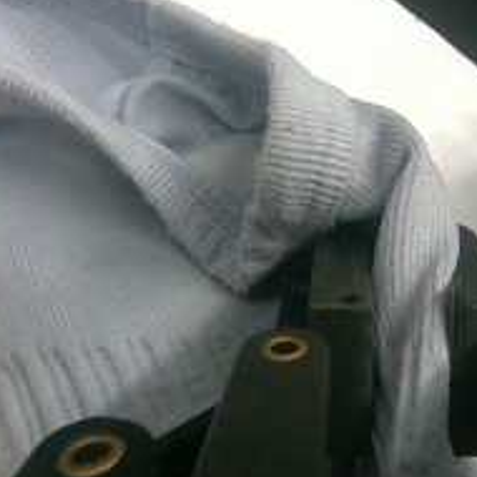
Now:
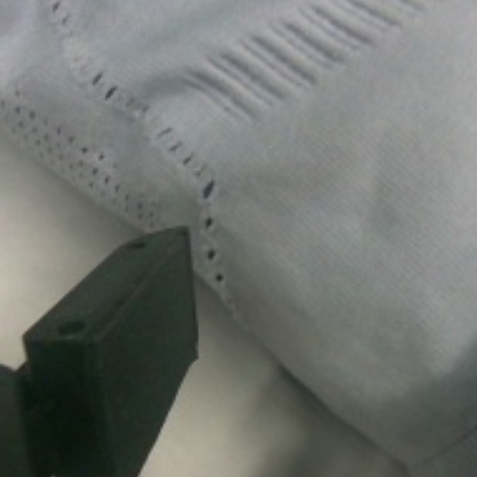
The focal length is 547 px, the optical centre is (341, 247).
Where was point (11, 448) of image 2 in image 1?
on the gripper
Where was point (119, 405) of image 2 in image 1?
on the gripper
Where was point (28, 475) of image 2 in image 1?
on the gripper
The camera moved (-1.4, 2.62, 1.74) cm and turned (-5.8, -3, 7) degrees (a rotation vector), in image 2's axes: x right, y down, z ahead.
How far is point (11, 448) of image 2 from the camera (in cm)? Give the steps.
In image 1: it moves with the camera, so can't triangulate
Estimated depth ≈ 5.1 cm
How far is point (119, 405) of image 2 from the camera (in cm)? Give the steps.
In image 1: it moves with the camera, so can't triangulate
Estimated depth ≈ 6.7 cm
